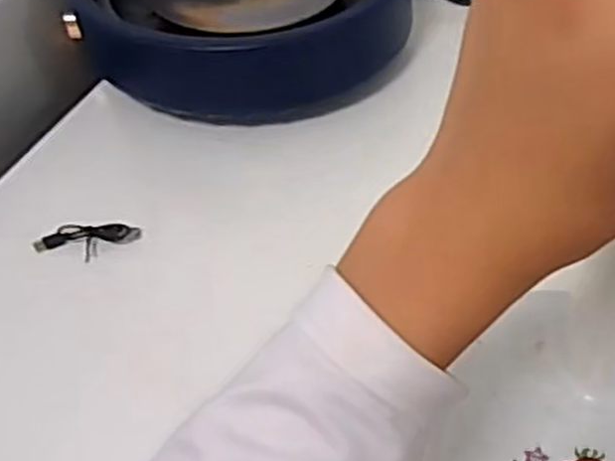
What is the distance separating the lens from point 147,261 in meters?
0.58

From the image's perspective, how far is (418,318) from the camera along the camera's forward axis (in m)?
0.20

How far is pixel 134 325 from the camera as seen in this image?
0.54m

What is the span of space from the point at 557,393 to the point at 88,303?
1.088ft

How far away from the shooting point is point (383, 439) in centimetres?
20.8

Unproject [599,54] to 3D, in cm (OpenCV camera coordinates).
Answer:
(6.6, -4.0, 15.9)

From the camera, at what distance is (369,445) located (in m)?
0.21

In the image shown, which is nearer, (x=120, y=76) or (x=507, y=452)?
(x=507, y=452)

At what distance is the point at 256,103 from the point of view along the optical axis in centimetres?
66.2

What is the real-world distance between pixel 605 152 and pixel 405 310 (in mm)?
69

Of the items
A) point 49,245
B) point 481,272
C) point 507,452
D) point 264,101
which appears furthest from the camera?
point 264,101

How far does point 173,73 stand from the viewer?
66.3 cm

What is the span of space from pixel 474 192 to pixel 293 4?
1.738 feet

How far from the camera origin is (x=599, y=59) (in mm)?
159

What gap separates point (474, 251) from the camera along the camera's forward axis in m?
0.19

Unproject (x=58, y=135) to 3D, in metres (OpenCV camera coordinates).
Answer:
(-0.207, -0.079, 0.702)

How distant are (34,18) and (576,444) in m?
0.61

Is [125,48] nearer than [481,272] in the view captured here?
No

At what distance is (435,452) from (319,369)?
20.5cm

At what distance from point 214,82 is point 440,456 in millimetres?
395

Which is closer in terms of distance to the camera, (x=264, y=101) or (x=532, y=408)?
(x=532, y=408)

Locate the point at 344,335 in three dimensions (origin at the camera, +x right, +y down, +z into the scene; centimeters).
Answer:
(1.1, 3.0, 20.9)

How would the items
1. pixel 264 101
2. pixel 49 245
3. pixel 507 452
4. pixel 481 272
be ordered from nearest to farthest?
pixel 481 272 < pixel 507 452 < pixel 49 245 < pixel 264 101
